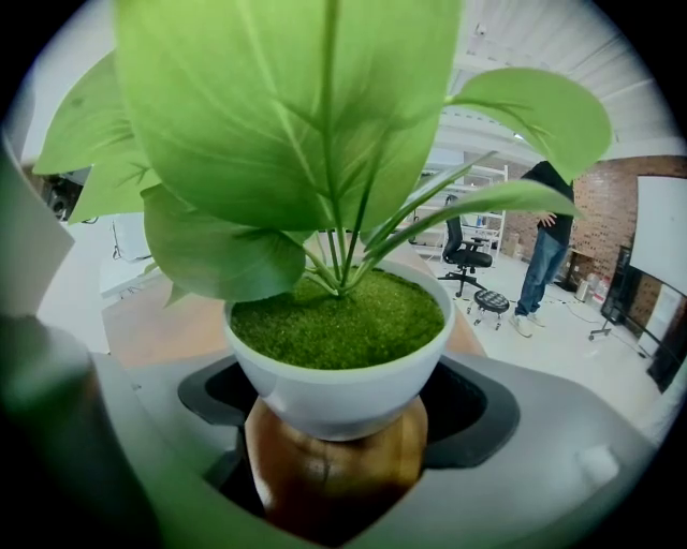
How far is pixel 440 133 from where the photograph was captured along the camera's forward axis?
2417 mm

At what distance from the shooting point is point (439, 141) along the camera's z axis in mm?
2488

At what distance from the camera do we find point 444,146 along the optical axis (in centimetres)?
260.4
